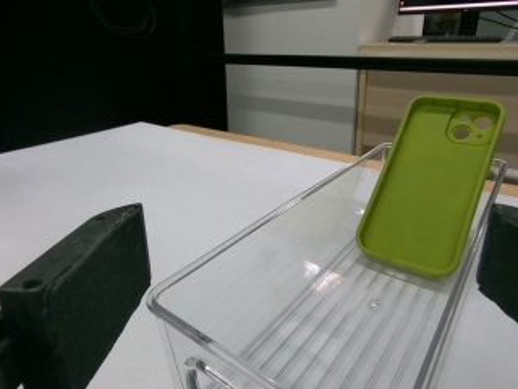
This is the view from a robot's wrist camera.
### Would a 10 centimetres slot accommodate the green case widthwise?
yes

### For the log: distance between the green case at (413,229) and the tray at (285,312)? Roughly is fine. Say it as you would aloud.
twelve centimetres

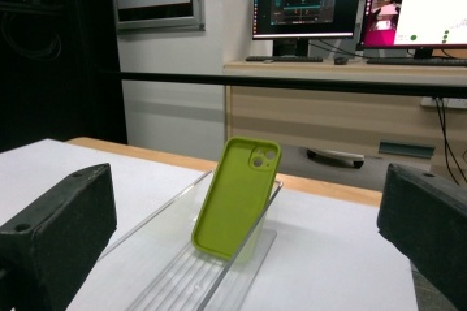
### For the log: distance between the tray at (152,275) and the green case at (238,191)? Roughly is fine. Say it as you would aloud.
thirteen centimetres

